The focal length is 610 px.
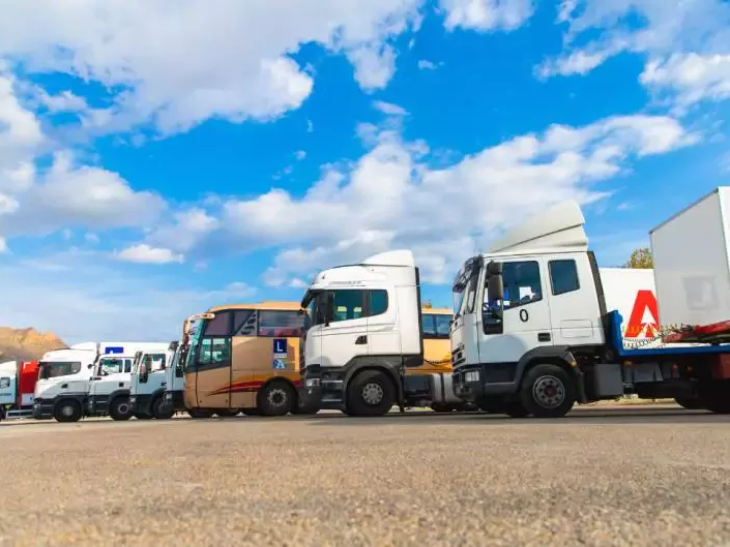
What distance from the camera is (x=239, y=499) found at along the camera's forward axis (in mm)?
2897

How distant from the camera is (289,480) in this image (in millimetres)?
3468

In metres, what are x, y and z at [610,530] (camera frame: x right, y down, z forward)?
(0.88, 0.92, 2.20)

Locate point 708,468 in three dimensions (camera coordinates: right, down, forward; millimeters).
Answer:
(1972, 1124, 3538)

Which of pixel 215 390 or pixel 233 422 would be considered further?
pixel 215 390

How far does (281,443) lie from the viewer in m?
5.97

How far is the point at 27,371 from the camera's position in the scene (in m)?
24.2

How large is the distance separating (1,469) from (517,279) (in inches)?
291

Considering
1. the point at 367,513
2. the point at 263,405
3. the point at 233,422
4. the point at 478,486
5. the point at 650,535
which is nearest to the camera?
the point at 650,535

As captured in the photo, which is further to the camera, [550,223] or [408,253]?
[408,253]

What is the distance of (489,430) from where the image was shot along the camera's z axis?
6941 mm

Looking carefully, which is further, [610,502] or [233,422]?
[233,422]

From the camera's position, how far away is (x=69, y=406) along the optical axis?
2157cm

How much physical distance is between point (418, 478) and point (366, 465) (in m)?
0.69

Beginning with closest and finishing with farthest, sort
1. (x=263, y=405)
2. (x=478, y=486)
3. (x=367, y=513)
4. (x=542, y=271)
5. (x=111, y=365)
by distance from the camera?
(x=367, y=513) < (x=478, y=486) < (x=542, y=271) < (x=263, y=405) < (x=111, y=365)

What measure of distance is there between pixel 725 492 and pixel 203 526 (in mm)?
2330

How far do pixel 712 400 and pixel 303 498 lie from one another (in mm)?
9669

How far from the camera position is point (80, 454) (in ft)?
17.7

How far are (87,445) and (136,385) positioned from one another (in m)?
14.9

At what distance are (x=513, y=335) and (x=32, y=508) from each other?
25.2 feet

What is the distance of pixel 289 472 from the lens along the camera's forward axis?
381cm

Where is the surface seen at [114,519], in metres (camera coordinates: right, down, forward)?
(-1.04, 1.03, 2.53)

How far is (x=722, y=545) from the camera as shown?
2.03 meters
